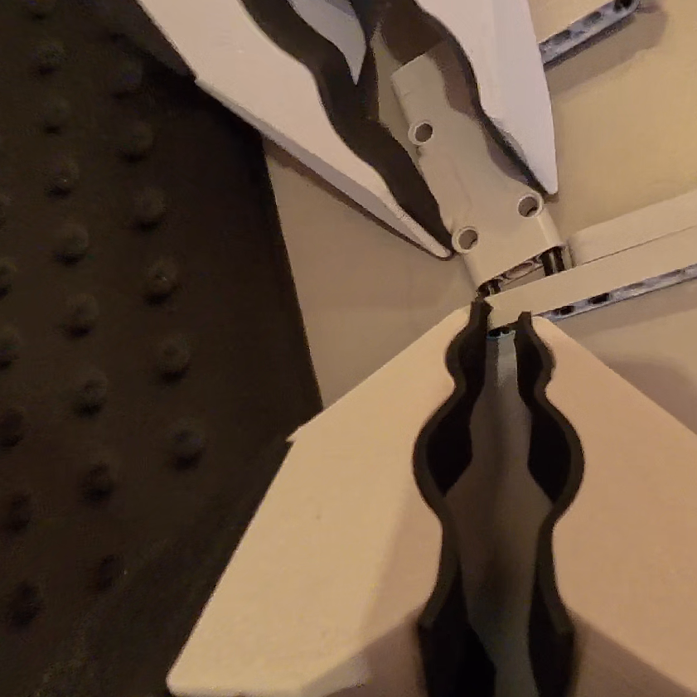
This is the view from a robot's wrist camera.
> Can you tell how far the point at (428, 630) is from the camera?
roughly 6.8 centimetres
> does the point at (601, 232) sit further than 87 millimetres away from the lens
yes
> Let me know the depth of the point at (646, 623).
roughly 6.3 centimetres
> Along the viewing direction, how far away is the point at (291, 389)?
roughly 16.7 centimetres
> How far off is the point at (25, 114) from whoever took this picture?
roughly 22.3 centimetres
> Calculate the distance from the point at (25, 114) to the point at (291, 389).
roughly 12.1 centimetres
